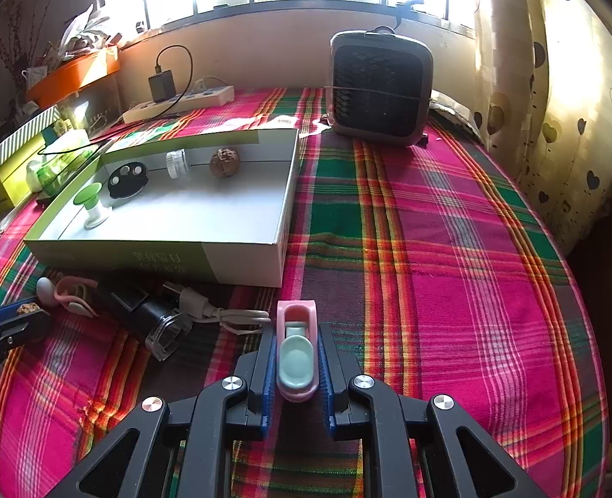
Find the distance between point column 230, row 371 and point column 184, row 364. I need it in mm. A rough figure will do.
26

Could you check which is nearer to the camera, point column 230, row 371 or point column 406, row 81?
point column 230, row 371

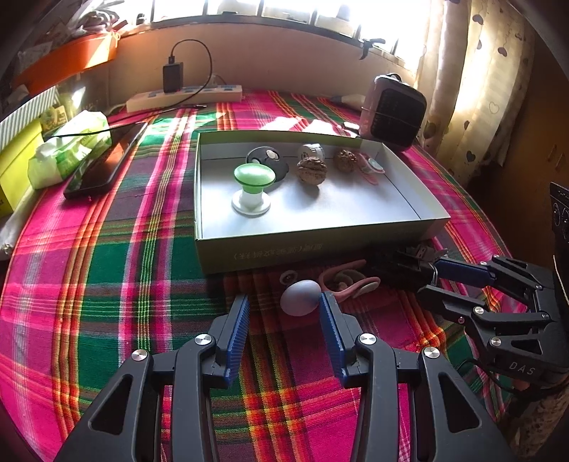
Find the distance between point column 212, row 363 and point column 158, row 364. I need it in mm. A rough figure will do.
22

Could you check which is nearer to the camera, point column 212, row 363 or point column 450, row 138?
point column 212, row 363

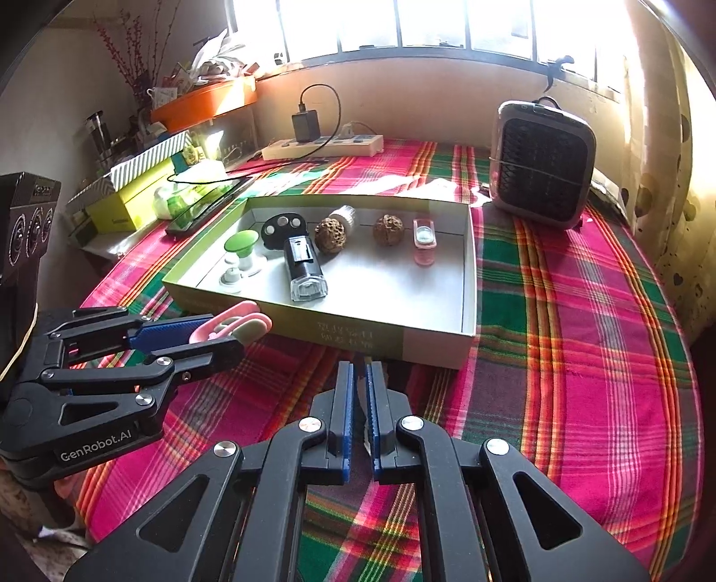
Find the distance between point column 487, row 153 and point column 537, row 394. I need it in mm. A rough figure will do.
486

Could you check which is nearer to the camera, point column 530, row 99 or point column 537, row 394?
point column 537, row 394

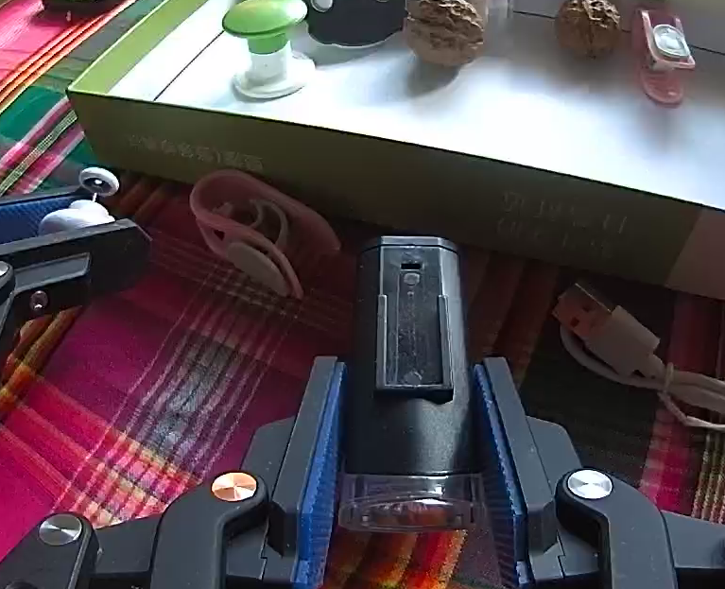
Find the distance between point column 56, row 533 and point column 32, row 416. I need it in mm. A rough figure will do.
97

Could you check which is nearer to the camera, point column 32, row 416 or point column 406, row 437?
point column 406, row 437

